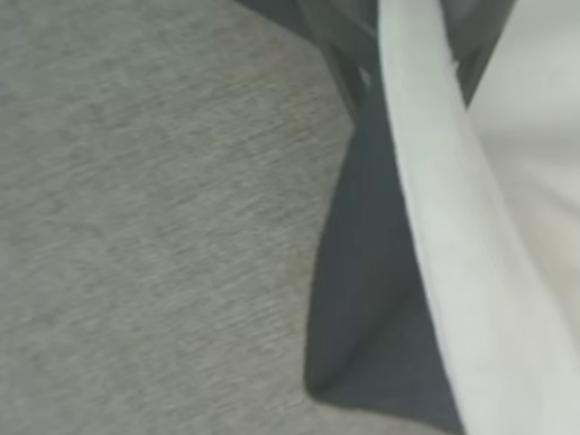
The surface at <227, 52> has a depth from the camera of 12.0 centimeters.
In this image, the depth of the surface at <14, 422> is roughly 13.9 centimeters.
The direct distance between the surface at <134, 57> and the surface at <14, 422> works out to 8.4 centimeters.
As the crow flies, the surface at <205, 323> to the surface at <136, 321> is 1.5 centimeters.
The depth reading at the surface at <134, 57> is 12.2 centimeters.
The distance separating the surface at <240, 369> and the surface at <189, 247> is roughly 3.1 centimeters.
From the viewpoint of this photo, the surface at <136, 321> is 13.3 centimeters away.
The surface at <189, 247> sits 12.9 centimeters from the camera.
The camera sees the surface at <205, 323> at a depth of 13.1 centimeters.
